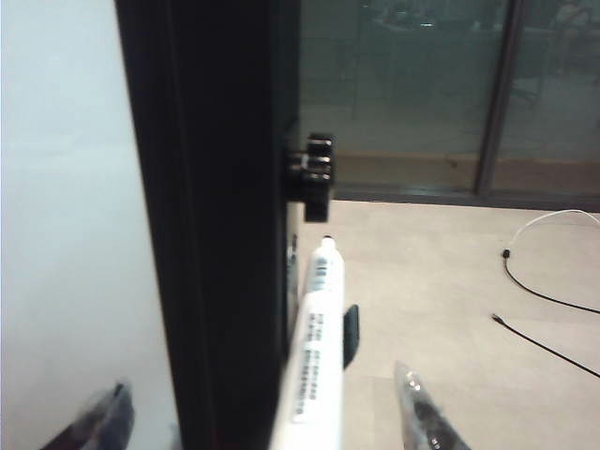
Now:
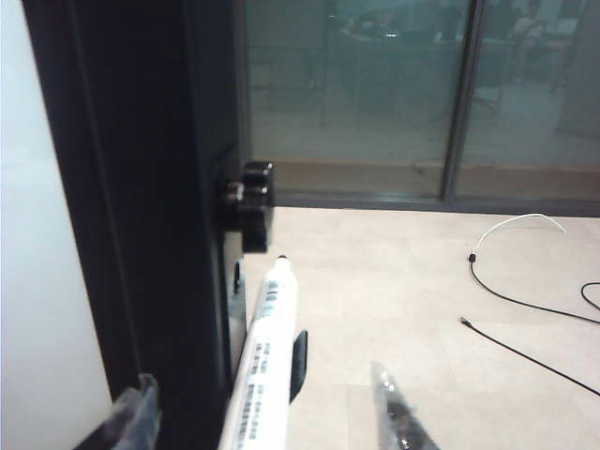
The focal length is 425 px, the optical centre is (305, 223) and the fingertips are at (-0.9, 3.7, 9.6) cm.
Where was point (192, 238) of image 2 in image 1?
[261, 204]
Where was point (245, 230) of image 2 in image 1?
[307, 199]
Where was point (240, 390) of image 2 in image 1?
[296, 355]
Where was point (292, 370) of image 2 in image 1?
[344, 340]
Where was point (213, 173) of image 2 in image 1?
[282, 142]
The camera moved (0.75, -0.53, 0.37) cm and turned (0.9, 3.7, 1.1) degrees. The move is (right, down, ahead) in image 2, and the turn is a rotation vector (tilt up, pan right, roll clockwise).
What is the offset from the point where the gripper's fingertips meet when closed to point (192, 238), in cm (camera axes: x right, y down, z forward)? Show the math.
In image 1: (261, 204)
Lens distortion: small
With the camera's turn undone = (261, 204) rotated by (-0.9, -3.7, -1.1) degrees = (233, 212)
Shift in x = 233 - 192 = 41 px
Pixels from centre = 233 - 305 = -72 px
Depth = (focal length * move right - pixels from centre * move ahead) / shift = (425 * 0.75 - (-72) * 0.37) / 41 = (318.75 - (-26.64)) / 41 = 345.39 / 41 = 8.4 cm
Right of the camera = (x - centre x) * depth / focal length = (192 - 305) * 8.4 / 425 = -2.2 cm
Down from the camera = (y - centre y) * depth / focal length = (238 - 223) * 8.4 / 425 = 0.3 cm
From the fingertips = (right, down, depth) - fingertips = (-2.2, 0.3, 8.4) - (-0.9, 3.7, 9.6) = (-1.3, -3.4, -1.2) cm
Would the fingertips close on that exact spot? no
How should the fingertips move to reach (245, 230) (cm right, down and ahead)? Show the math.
In image 1: (307, 199)
Lens distortion: small
With the camera's turn undone = (307, 199) rotated by (-0.9, -3.7, -1.1) degrees = (279, 206)
Shift in x = 279 - 245 = 34 px
Pixels from centre = 279 - 305 = -26 px
Depth = (focal length * move right - pixels from centre * move ahead) / shift = (425 * 0.75 - (-26) * 0.37) / 34 = (318.75 - (-9.62)) / 34 = 328.37 / 34 = 9.7 cm
Right of the camera = (x - centre x) * depth / focal length = (245 - 305) * 9.7 / 425 = -1.4 cm
Down from the camera = (y - centre y) * depth / focal length = (230 - 223) * 9.7 / 425 = 0.2 cm
From the fingertips = (right, down, depth) - fingertips = (-1.4, 0.2, 9.7) - (-0.9, 3.7, 9.6) = (-0.5, -3.5, 0.1) cm
Would the fingertips close on that exact spot? no
